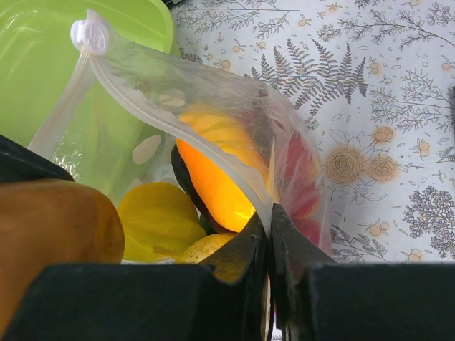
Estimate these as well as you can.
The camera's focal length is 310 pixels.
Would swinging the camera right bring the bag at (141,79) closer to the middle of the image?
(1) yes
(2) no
2
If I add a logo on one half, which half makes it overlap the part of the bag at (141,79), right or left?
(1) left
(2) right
1
